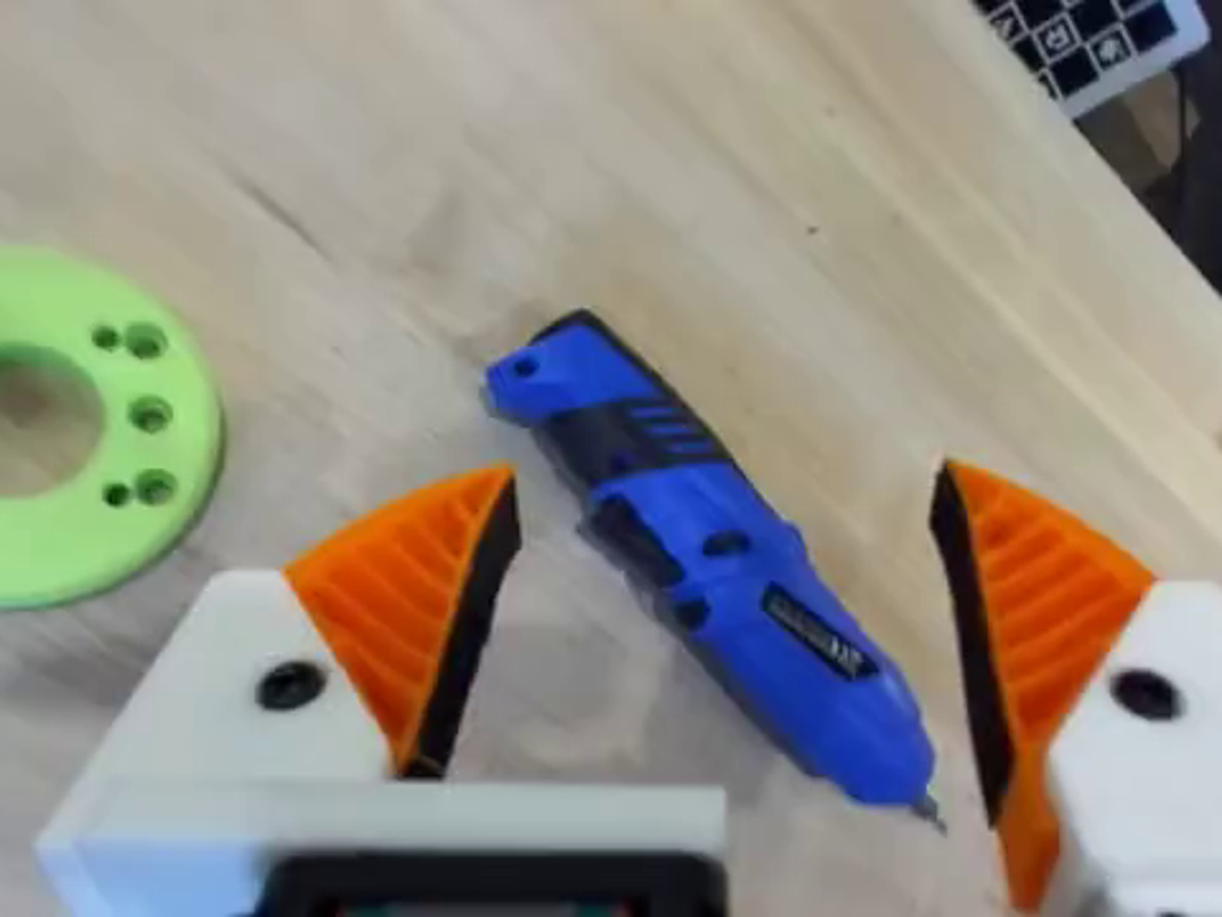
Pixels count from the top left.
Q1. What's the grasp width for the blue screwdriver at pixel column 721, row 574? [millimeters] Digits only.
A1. 53

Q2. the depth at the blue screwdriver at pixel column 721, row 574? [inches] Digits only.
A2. 11.6

